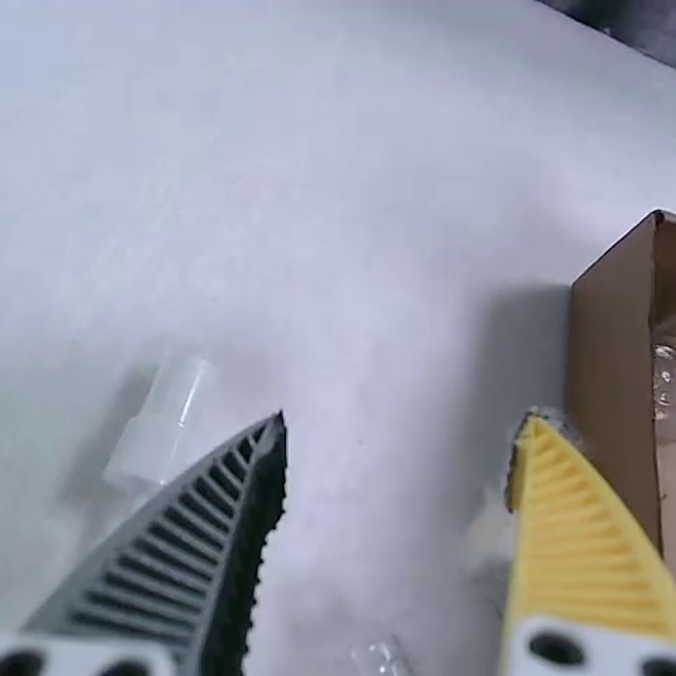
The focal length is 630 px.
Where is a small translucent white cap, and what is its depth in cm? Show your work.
Pixel: (154, 451)
Opposite edges: (138, 490), (202, 358)
Size in the image = sqrt((202 - 138)^2 + (490 - 358)^2) = 147 px
Actual size ≈ 4.3 cm
Distance from the camera = focal length * actual size / size in the image = 630 * 4.3 / 147 = 18.4 cm
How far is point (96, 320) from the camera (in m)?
0.202
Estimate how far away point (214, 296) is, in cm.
21.7
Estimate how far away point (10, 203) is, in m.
0.215
